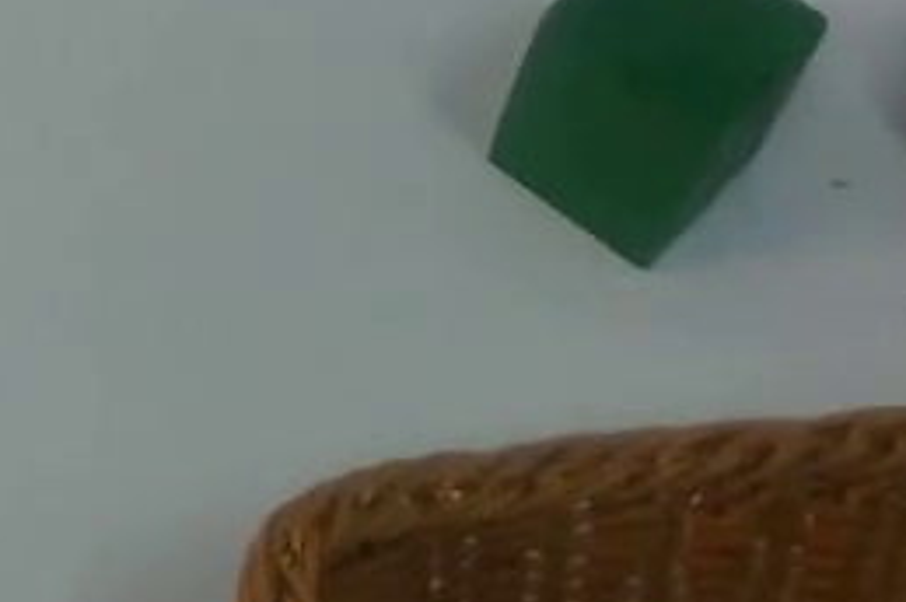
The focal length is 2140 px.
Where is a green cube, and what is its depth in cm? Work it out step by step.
Position in the image: (655, 78)
Edge pixels: (543, 17), (751, 154)
Size in pixels = √((751 - 543)² + (154 - 17)²) = 249 px
Real size ≈ 6.0 cm
Distance from the camera = focal length × real size / size in pixels = 2140 × 6.0 / 249 = 51.6 cm
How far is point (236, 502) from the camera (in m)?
0.464
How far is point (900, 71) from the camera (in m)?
0.552
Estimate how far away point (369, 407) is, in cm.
48.0
